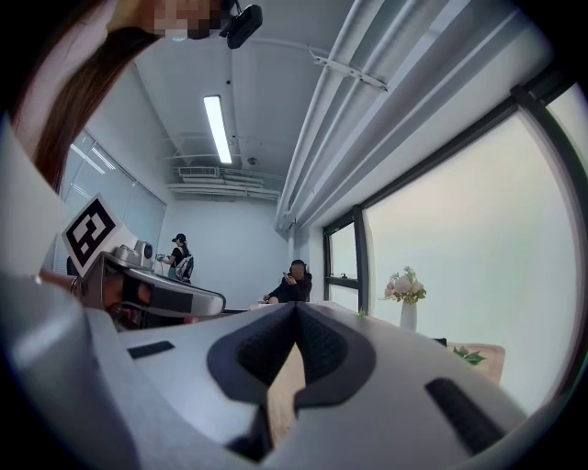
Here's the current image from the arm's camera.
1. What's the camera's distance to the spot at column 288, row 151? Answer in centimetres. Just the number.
254
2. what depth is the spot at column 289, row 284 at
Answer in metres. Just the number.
1.94
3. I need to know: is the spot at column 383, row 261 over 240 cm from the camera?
Nope
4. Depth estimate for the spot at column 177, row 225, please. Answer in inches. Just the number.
111
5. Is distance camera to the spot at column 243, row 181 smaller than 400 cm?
Yep
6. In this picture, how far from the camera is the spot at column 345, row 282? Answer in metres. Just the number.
1.74
